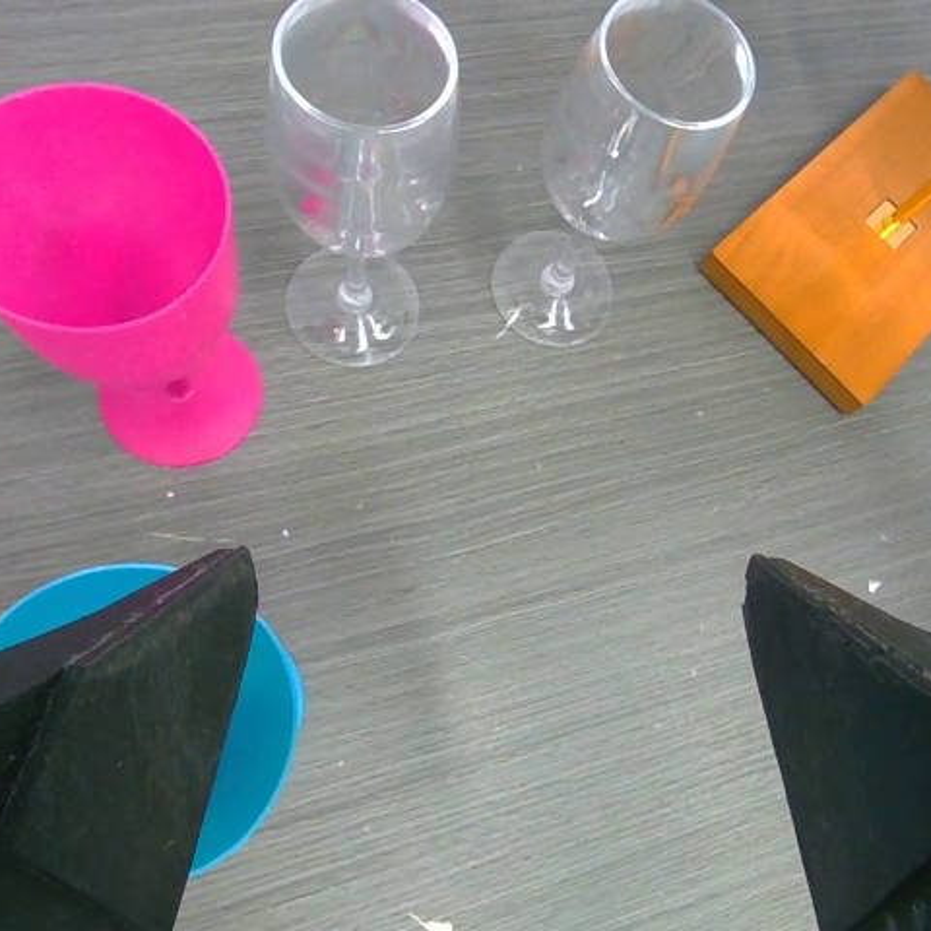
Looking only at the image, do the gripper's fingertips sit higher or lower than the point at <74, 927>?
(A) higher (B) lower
(A) higher
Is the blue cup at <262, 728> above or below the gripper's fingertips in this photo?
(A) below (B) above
(A) below
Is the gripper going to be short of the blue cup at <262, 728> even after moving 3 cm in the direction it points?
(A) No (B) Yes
(B) Yes
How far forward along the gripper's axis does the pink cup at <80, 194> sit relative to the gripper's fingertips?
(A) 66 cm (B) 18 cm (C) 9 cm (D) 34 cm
(B) 18 cm
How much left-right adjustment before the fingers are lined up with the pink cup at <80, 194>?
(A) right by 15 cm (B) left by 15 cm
(B) left by 15 cm
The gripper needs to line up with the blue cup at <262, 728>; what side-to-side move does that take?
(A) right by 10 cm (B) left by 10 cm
(B) left by 10 cm
